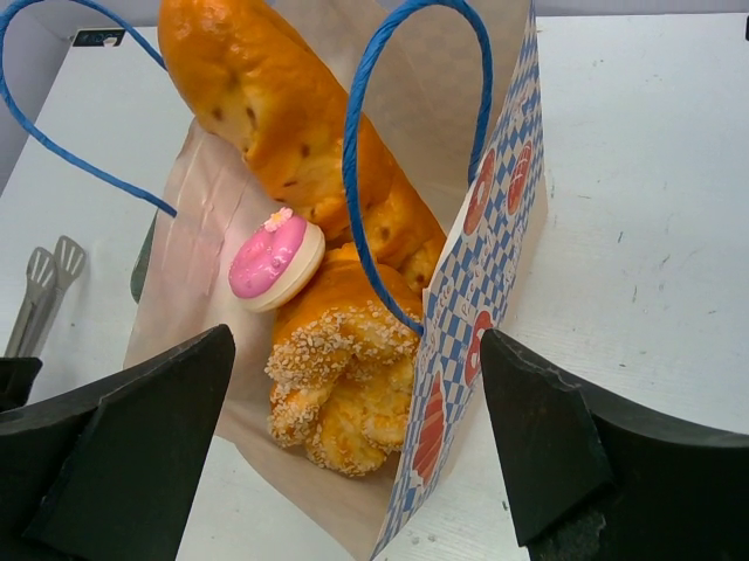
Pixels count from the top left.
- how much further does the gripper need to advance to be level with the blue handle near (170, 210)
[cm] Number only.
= 12.6
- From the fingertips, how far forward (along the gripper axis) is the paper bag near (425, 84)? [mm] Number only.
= 213
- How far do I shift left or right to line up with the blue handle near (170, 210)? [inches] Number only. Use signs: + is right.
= -4.6
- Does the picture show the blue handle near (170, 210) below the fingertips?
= no
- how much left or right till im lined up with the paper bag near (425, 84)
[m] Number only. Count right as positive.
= 0.038
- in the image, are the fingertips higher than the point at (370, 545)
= yes
